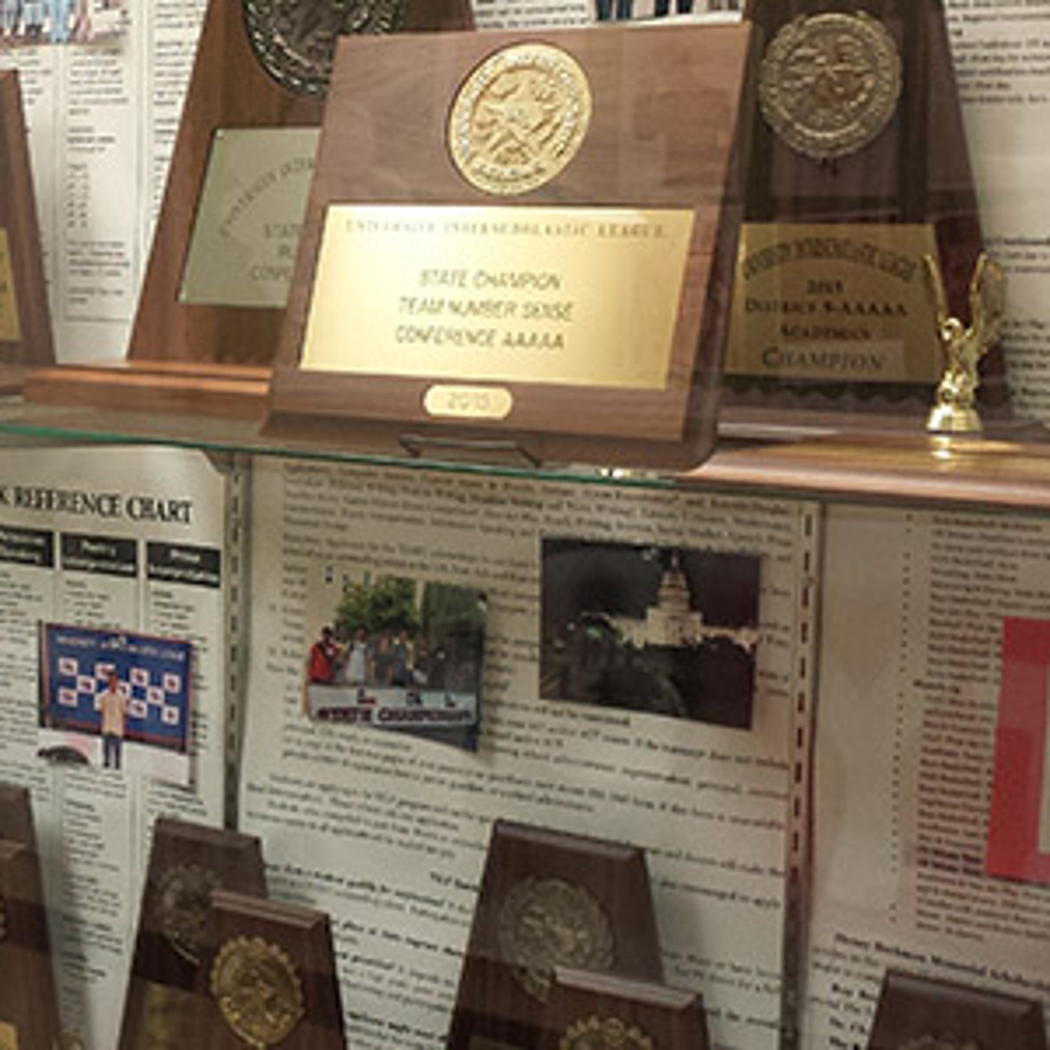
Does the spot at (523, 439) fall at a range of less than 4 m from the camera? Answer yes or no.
yes
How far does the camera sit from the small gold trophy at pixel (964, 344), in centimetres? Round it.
190 cm
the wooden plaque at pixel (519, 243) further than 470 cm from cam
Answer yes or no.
no
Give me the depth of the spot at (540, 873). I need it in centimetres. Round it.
210 cm
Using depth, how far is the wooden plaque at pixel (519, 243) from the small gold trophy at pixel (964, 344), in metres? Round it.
0.25 m
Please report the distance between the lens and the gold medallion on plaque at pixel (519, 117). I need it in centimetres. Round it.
198 cm
